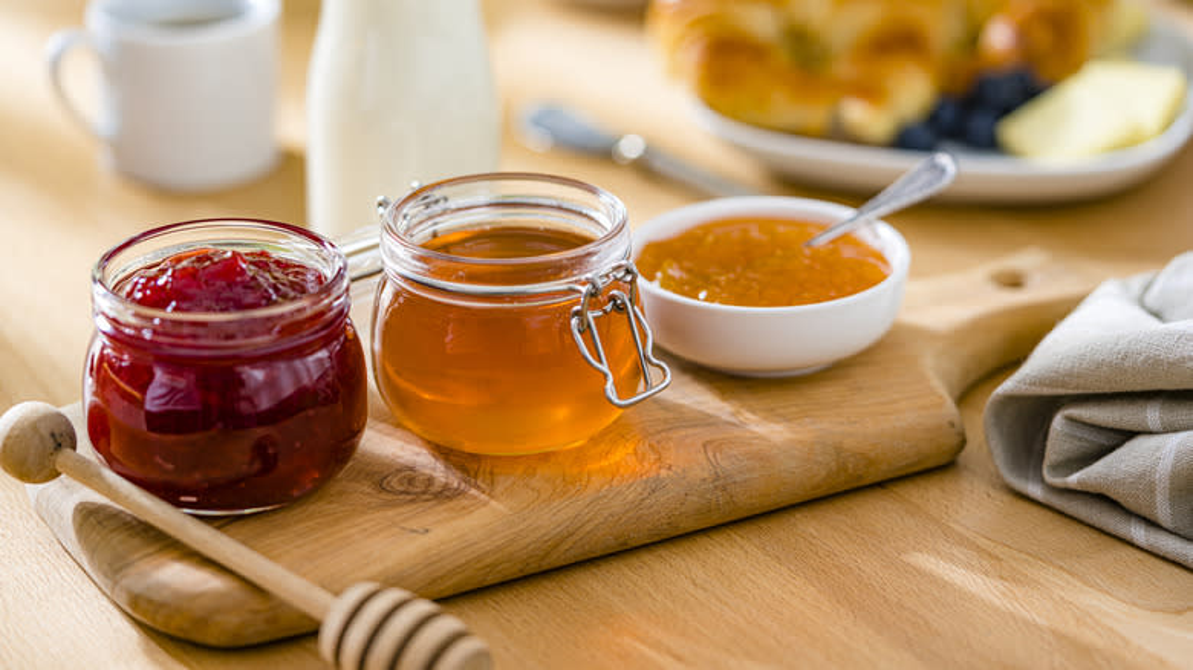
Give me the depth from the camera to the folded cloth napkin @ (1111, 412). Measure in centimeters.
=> 67.1 cm
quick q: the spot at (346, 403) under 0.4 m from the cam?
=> nope
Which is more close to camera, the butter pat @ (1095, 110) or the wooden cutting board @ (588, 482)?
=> the wooden cutting board
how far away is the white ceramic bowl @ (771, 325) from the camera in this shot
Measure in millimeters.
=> 700 mm
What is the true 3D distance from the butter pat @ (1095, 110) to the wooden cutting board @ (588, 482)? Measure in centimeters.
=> 40.0 cm
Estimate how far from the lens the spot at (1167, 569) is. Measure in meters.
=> 0.653 m
